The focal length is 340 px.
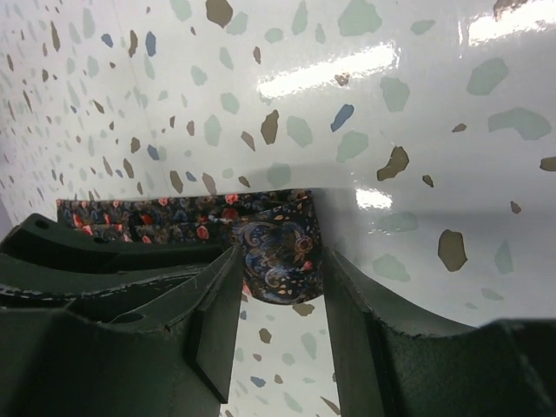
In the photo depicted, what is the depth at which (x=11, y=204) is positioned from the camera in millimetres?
622

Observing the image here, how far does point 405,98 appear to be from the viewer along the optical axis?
5.71 inches

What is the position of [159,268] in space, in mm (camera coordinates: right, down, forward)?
(-73, 32, 198)

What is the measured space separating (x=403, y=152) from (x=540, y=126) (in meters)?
0.050

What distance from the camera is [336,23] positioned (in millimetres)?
152

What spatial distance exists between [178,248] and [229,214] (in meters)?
0.040

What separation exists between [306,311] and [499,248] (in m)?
0.127

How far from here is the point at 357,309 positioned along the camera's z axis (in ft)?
0.264

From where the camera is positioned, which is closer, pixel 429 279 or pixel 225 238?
pixel 429 279

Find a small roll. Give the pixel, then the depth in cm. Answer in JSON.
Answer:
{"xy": [282, 248], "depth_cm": 16.5}

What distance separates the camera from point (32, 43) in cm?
34.2

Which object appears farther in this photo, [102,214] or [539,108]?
[102,214]

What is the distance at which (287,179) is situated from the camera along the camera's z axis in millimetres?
200

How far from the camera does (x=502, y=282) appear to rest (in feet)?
0.480

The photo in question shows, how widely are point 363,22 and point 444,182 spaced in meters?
0.077

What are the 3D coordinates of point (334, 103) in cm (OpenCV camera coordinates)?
(2.4, -5.3, 16.6)

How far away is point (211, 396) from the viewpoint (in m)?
0.090

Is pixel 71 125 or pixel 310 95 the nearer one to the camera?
pixel 310 95
